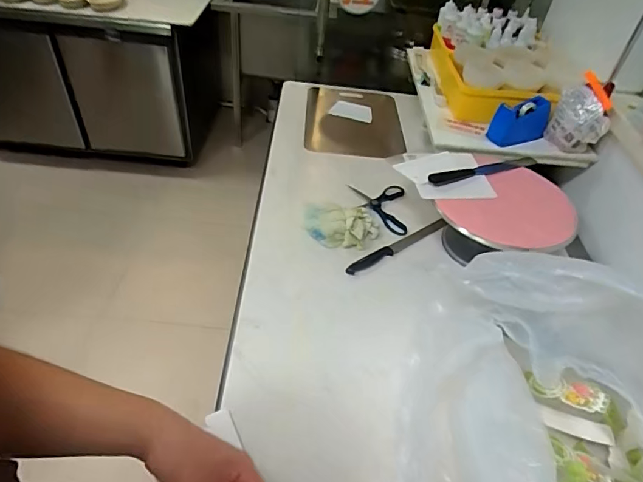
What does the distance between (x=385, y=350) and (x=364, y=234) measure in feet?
0.971

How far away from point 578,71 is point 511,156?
0.314 meters

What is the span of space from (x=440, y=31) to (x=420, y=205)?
64.2cm

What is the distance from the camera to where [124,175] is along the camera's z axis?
2.607m

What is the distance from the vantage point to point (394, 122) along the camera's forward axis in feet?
4.546

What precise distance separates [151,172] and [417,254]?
2.087 meters

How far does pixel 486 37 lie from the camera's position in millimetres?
1232

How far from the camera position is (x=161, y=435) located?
1.299ft

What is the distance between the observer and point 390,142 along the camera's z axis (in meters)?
1.371

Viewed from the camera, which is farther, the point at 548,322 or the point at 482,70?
the point at 482,70

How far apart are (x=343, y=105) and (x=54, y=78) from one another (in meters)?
1.519

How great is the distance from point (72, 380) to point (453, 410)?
49.1 cm

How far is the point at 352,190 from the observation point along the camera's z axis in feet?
3.675

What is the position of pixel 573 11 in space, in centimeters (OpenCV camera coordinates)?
(66.4, -60.7, 117.0)

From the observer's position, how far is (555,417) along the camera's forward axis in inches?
27.82

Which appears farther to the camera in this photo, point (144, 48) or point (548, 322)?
point (144, 48)

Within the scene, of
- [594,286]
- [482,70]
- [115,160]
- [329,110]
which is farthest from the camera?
[115,160]

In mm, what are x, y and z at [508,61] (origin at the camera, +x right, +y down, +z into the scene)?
(462, -444, 1098)

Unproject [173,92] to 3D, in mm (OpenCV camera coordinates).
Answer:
(-742, -745, 2224)

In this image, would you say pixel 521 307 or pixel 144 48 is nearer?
pixel 521 307

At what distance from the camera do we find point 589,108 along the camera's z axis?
3.195 feet

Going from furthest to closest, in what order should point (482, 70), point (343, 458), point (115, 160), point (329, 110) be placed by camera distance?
point (115, 160)
point (329, 110)
point (482, 70)
point (343, 458)

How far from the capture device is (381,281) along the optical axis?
90.2 centimetres
